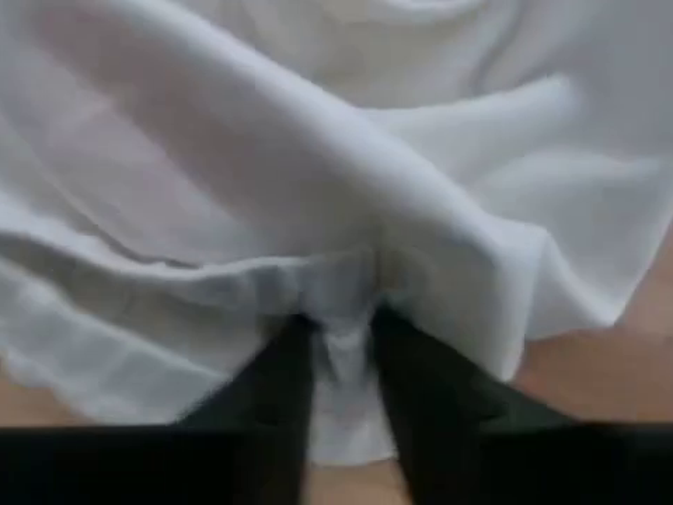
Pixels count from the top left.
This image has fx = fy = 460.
**What distance separates the white garment near (274, 155) from the camera?**
9.8 centimetres

**Estimate how far from the lens the surface at (561, 397) is.**
11.8 centimetres

**Check whether the distance from the camera to the surface at (461, 66) exceeds 6.9 centimetres. (yes/no)**
Yes

**the depth at the surface at (63, 128)?**
9.6 centimetres

**For this image, determine the depth of the surface at (495, 303).**
10.5 centimetres

**What's the spatial distance between the surface at (495, 303) and the white garment near (274, 155)?**
5.9 centimetres

